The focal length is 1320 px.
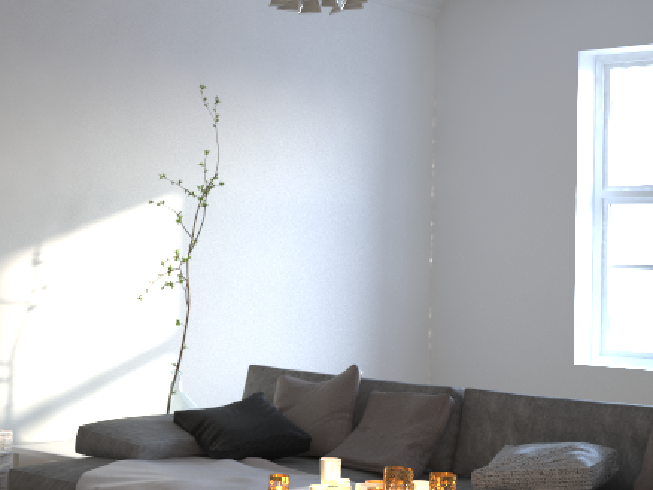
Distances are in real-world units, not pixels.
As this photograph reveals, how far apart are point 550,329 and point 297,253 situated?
5.00 feet

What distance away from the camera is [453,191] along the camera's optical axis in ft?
25.6

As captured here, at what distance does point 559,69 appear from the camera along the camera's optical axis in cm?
742

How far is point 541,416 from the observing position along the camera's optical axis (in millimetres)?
4866

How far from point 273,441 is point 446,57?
139 inches

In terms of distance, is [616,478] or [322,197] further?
[322,197]

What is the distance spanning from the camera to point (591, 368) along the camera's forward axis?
7261 mm

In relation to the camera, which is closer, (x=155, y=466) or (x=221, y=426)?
(x=155, y=466)

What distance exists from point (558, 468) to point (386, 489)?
3.05ft

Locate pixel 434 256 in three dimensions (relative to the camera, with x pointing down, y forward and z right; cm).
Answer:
(7, 788, 63)

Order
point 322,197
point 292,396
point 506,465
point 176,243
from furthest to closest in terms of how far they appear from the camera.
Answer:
point 322,197
point 176,243
point 292,396
point 506,465

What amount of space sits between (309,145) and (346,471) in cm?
246

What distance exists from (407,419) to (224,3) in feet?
8.04

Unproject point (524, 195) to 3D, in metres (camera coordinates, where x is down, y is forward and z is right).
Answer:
(-0.28, 7.53, 1.10)

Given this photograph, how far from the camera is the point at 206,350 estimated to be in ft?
20.9

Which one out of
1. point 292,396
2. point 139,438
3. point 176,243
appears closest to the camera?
point 139,438

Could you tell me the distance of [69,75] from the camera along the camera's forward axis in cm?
566

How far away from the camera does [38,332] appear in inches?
218

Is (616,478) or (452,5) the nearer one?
(616,478)

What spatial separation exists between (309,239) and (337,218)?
271mm

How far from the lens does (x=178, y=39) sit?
20.3ft

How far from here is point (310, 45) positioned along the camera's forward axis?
275 inches

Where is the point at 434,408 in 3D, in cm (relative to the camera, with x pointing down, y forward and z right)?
(61, 502, 40)
